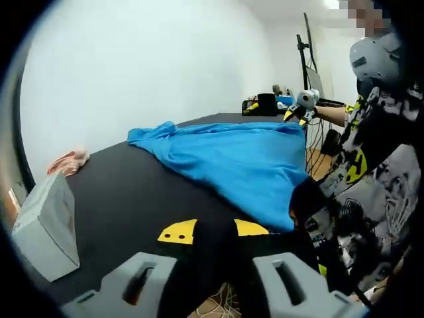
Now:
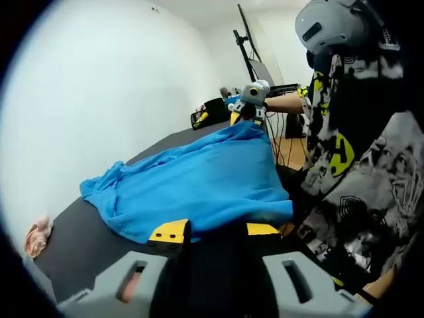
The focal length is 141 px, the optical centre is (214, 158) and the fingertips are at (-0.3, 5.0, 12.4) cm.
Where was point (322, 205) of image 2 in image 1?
[331, 204]
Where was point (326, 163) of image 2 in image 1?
[345, 172]
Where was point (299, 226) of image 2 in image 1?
[307, 219]
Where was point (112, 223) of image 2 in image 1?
[168, 163]
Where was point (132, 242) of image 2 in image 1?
[185, 179]
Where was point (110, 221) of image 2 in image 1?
[167, 161]
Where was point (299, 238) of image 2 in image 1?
[304, 227]
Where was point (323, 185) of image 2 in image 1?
[337, 189]
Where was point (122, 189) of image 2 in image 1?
[176, 142]
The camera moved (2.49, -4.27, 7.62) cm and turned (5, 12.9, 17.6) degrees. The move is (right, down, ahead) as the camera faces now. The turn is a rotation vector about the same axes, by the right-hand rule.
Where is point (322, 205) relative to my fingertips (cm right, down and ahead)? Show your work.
Same point in image 1: (331, 204)
Lens distortion: too large to triangulate
Depth by eye ≈ 21.5 cm
Right of the camera ≈ 22.4 cm
Down from the camera ≈ 9.5 cm
Offset = (right, down, depth) - fingertips = (22.4, 9.5, 21.5) - (-0.3, 5.0, 12.4) = (22.7, 4.5, 9.1) cm
If I closed now, would that point be between the fingertips? no
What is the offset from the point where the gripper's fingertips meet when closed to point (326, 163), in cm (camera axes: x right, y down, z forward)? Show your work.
Same point in image 1: (345, 172)
Lens distortion: too large to triangulate
Depth by eye ≈ 23.0 cm
Right of the camera ≈ 24.0 cm
Down from the camera ≈ 1.1 cm
Offset = (right, down, depth) - fingertips = (24.0, 1.1, 23.0) - (-0.3, 5.0, 12.4) = (24.3, -3.9, 10.6) cm
If I closed now, would that point be between the fingertips? no
